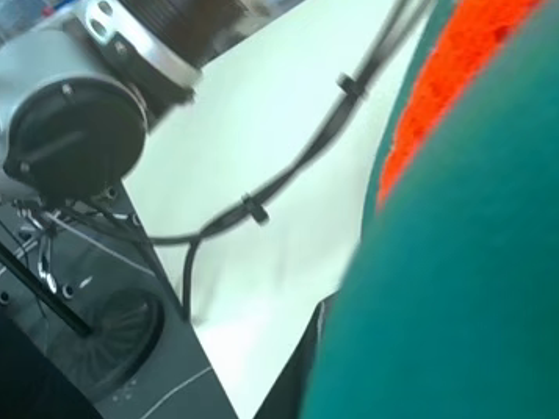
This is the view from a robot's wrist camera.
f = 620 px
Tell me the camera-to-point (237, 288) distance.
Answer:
39.2 cm.
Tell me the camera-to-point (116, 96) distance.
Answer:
29.5 cm.
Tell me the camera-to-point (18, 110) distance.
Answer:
29.0 cm.
